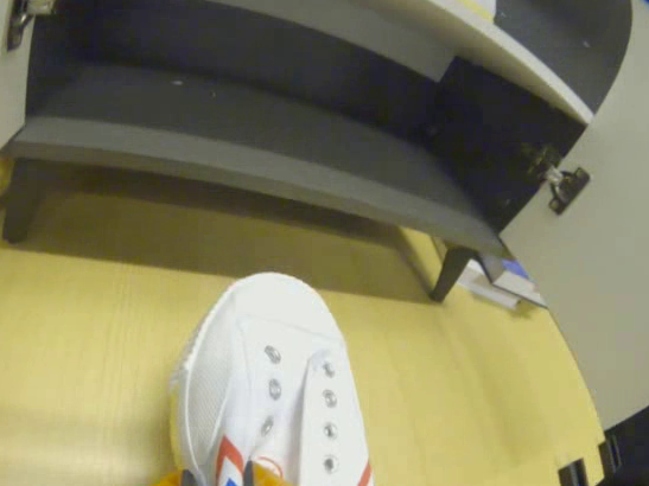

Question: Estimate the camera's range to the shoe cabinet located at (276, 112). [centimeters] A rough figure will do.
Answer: 31

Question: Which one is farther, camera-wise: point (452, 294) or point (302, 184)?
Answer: point (452, 294)

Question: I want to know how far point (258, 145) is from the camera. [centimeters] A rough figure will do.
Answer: 24

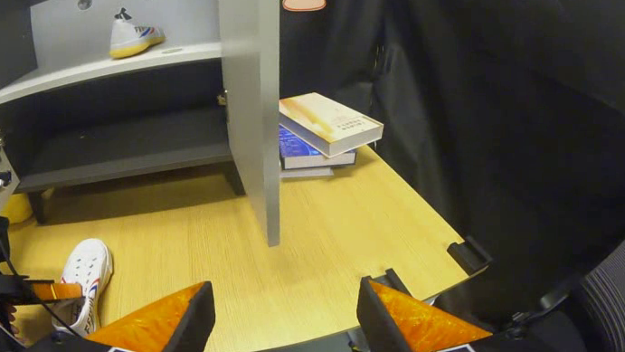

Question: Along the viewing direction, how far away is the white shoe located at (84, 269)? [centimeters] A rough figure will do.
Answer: 32

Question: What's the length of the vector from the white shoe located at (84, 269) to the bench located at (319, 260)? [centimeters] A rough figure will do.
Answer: 39

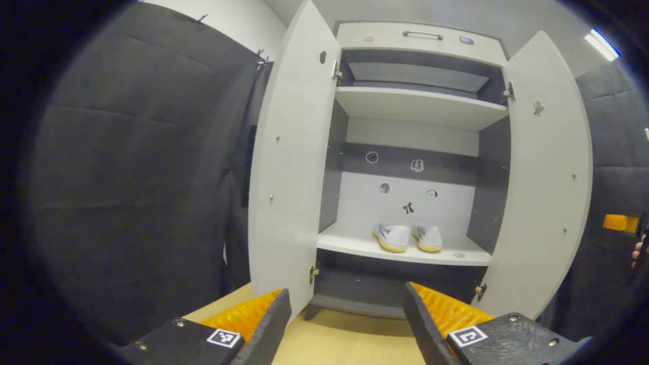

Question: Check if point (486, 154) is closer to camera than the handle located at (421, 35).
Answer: No.

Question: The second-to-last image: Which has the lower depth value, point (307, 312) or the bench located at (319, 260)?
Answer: point (307, 312)

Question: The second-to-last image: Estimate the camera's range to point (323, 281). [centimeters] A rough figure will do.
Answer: 42

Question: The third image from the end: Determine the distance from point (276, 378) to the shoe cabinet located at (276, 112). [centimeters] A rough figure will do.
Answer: 25

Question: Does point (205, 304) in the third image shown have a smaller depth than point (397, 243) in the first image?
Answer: No.

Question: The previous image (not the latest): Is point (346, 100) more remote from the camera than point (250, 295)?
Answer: Yes.

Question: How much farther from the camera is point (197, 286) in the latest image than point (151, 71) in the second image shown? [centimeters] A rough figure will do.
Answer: 26

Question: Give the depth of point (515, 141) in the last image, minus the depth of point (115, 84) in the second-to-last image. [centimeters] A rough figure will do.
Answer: -21

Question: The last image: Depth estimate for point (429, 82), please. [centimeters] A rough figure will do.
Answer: 64

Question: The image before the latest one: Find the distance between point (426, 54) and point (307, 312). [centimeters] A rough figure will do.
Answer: 89

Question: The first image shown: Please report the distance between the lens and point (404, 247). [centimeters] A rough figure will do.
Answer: 48

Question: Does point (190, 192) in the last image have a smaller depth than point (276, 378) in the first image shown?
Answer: No.

